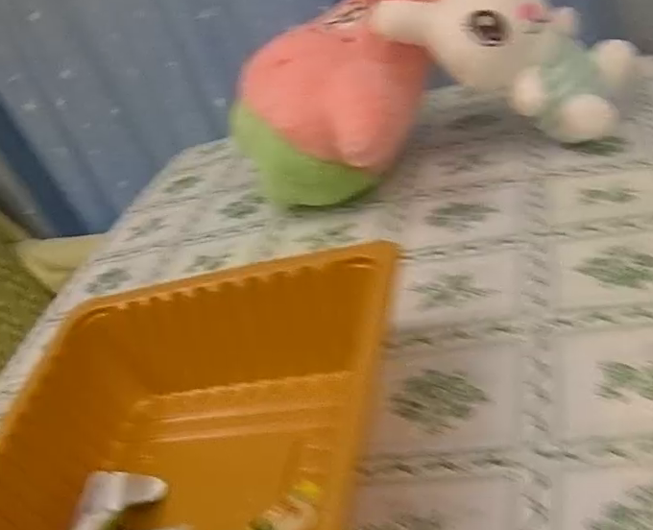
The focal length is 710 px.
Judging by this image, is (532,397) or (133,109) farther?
(133,109)

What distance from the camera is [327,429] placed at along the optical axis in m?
0.36

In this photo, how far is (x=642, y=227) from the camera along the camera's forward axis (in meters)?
0.41

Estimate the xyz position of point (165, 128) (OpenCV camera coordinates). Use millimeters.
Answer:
(-261, -232, 1157)

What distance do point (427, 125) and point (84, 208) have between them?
93.9cm

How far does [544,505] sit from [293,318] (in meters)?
0.17

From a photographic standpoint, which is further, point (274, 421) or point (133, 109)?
point (133, 109)

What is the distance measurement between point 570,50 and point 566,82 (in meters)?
0.03

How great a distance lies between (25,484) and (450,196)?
1.152 ft

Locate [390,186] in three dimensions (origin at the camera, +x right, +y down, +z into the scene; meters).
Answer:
(0.050, -0.063, 0.571)

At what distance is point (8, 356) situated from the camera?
1.17 m

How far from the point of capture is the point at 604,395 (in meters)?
0.32

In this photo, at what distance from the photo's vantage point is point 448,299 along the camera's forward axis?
418 millimetres

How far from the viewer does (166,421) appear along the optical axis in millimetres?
417

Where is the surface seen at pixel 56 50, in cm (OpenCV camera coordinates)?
(-46.4, -39.4, 116.6)

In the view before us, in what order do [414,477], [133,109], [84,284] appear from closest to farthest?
[414,477]
[84,284]
[133,109]

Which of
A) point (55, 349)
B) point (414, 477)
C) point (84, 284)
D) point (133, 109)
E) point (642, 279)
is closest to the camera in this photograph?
point (414, 477)

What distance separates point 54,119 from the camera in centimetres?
127.7

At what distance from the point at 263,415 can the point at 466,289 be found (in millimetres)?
139

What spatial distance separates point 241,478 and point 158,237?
0.34 meters

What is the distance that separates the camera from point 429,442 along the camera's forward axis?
0.34m

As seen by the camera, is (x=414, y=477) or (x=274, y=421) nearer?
(x=414, y=477)

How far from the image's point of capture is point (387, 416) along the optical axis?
0.36 metres
